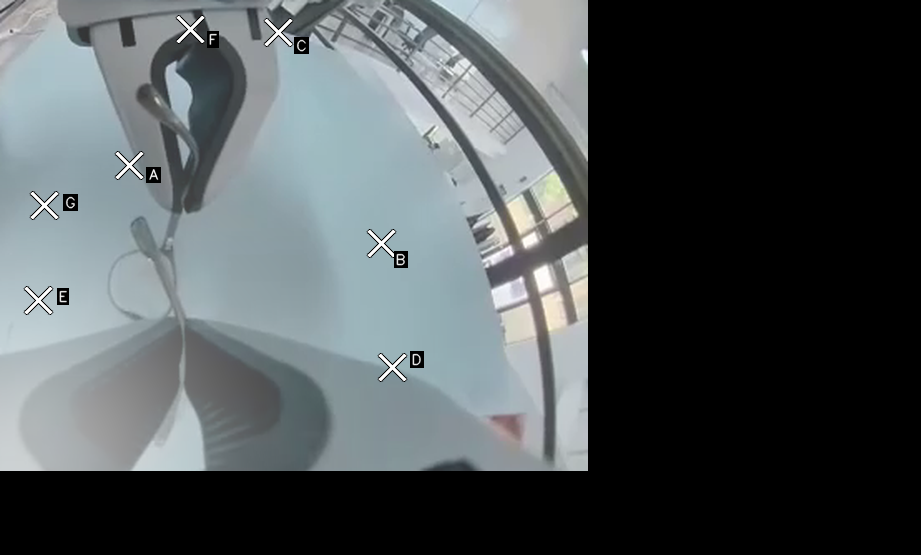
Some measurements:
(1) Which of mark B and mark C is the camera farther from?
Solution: Mark C sits farther back.
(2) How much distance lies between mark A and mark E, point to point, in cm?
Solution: They're about 15 cm apart.
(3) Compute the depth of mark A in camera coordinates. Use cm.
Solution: The depth is 20 cm.
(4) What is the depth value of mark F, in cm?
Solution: It's roughly 9 cm from the lens.
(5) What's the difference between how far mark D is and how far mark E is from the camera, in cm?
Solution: Just about 16 cm.
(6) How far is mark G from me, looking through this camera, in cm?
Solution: Estimated at 14 cm.
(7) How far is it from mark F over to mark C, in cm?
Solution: Around 62 cm, point to point.
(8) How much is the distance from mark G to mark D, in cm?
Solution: Around 39 cm.
